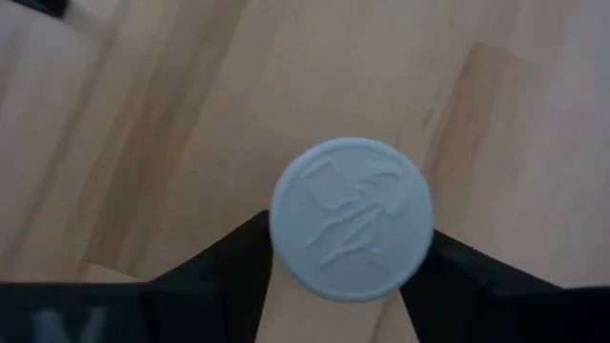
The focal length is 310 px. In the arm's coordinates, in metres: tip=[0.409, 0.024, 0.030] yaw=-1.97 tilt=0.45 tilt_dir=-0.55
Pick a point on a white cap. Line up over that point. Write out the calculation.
White cap: at (353, 223)
Spot straight below the gripper: (335, 228)
Error right in the picture: about -0.002 m
Error up in the picture: about 0.003 m
Picture right, in the arm's axes = (cos(yaw), sin(yaw)) = (cos(-1.97), sin(-1.97)) = (-0.389, -0.921)
Picture up, in the arm's axes = (-sin(yaw), cos(yaw)) = (0.921, -0.389)
Move = error right * picture right + error up * picture up = -0.002 * (-0.389, -0.921) + 0.003 * (0.921, -0.389) = (0.004, 0.001) m
New position = tip + move = (0.409, 0.024) + (0.004, 0.001) = (0.413, 0.025) m
Distance to move = sqrt(0.004^2 + 0.001^2) = 0.004 m
Lined up already (within 0.02 m)? 0.004 < 0.02, so yes
